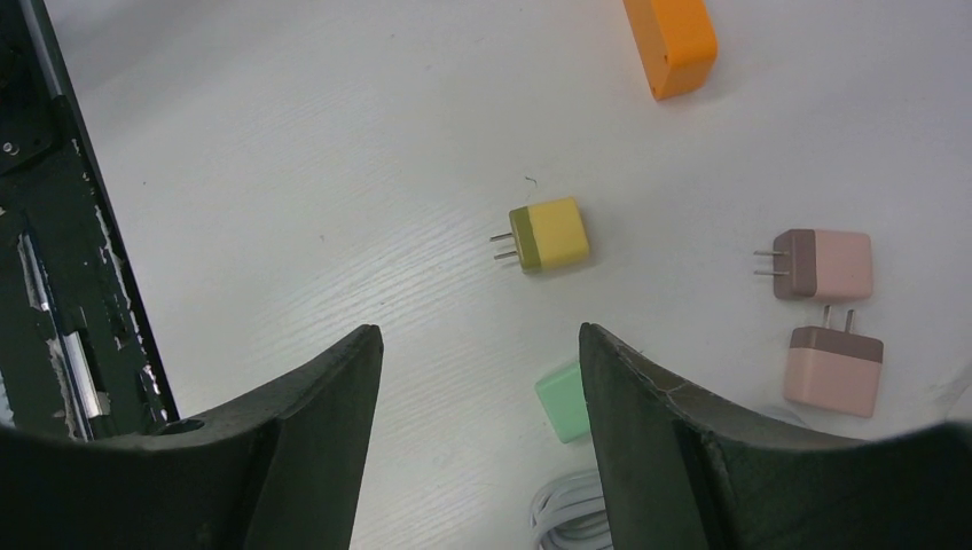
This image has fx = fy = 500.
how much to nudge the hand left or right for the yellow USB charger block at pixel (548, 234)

43 millimeters right

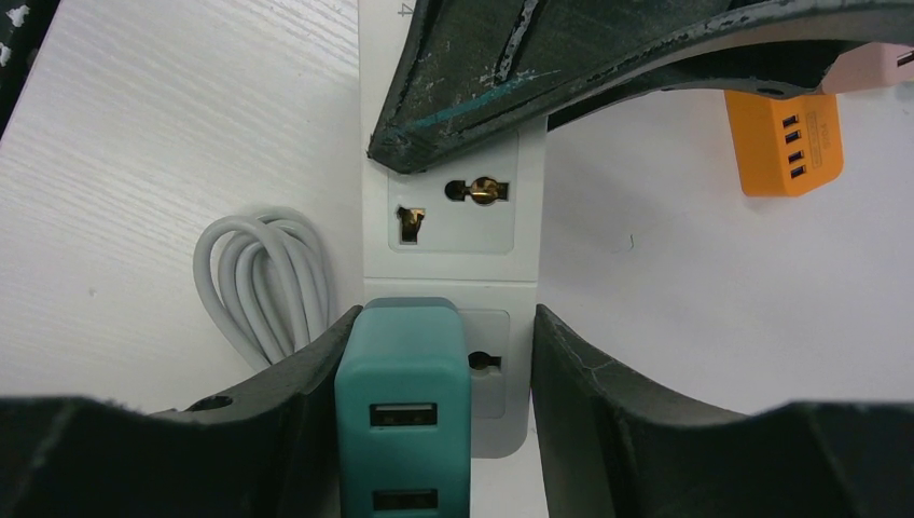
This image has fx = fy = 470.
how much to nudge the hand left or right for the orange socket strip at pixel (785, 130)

196 millimeters right

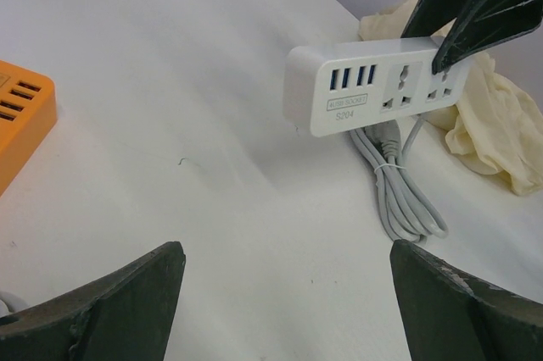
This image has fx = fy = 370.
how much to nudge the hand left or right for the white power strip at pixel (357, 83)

43 millimeters right

